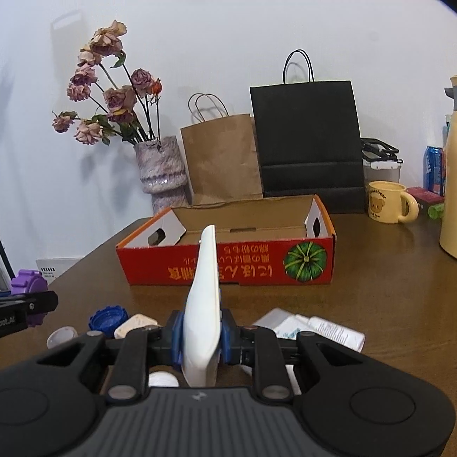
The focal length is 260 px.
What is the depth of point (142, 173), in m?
0.693
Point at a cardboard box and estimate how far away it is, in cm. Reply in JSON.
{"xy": [263, 251], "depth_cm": 33.6}
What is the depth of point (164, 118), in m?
0.725
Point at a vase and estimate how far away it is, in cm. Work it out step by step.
Position in the image: (163, 176)
Edge pixels: (140, 179), (184, 169)
Size in the image = √((184 - 140)² + (179 - 169)²) = 45 px
Real size ≈ 12.8 cm
Distance = focal length × real size / size in the image = 260 × 12.8 / 45 = 74.0 cm
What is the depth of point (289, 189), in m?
0.601
